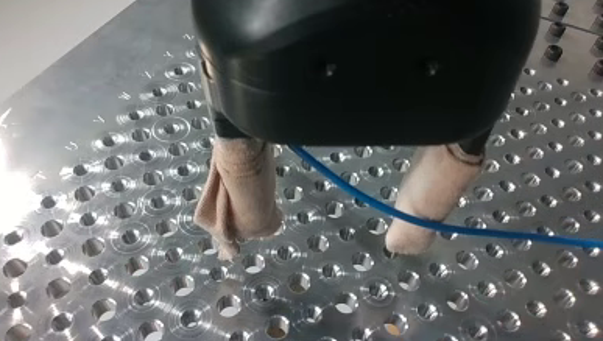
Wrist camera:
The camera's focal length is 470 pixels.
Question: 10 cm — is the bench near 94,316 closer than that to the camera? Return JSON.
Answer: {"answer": false}

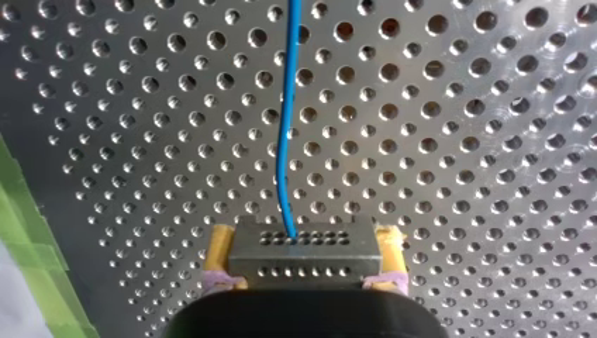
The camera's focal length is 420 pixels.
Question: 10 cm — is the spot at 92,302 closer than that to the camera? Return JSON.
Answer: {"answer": false}

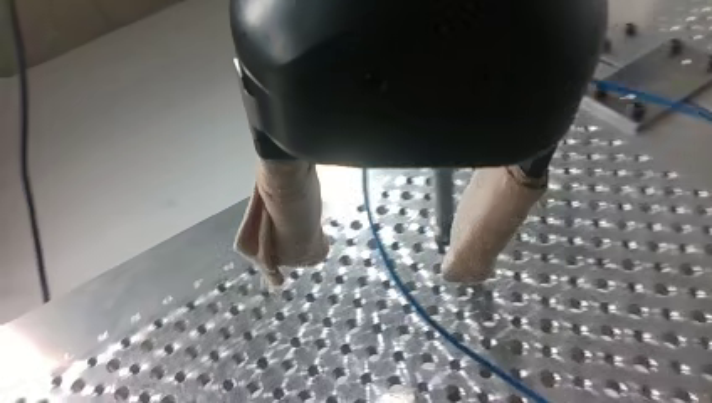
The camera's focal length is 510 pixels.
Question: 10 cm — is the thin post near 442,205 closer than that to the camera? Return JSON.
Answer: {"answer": false}

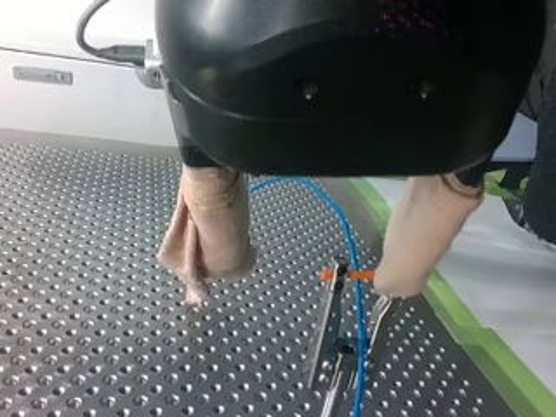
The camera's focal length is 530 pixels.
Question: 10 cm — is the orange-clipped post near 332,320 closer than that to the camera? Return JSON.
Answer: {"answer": false}

